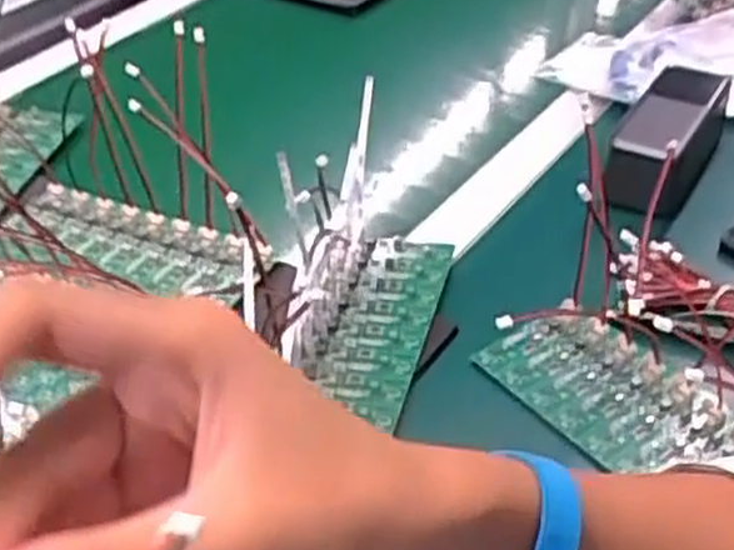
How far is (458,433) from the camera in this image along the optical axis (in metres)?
0.517

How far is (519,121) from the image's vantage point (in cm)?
82.2

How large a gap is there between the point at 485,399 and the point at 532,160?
0.273 meters

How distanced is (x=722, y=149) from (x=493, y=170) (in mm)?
174

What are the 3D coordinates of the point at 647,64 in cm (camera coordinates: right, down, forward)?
(23.0, -17.2, 80.1)

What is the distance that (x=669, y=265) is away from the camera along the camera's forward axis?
0.600m

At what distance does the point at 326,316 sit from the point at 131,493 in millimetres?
348

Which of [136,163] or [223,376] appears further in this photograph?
[136,163]

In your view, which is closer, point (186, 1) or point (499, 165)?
point (499, 165)

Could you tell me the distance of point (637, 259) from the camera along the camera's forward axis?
60.4 centimetres

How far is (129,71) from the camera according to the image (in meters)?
0.615

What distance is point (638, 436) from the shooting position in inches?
19.71

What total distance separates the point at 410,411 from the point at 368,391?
2.6 cm

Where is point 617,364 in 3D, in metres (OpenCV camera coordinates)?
(0.141, 0.050, 0.539)

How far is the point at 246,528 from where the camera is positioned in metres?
0.206

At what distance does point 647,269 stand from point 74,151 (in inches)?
17.70

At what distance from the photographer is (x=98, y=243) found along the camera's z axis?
0.661 metres

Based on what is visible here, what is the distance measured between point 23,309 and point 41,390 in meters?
0.379

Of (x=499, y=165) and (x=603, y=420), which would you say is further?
(x=499, y=165)

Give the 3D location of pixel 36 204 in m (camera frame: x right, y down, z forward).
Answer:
(-0.223, -0.046, 0.697)

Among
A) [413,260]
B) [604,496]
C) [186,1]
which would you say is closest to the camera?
[604,496]

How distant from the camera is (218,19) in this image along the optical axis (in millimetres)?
1035

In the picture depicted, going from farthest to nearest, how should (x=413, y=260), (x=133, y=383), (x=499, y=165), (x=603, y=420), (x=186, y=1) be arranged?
1. (x=186, y=1)
2. (x=499, y=165)
3. (x=413, y=260)
4. (x=603, y=420)
5. (x=133, y=383)
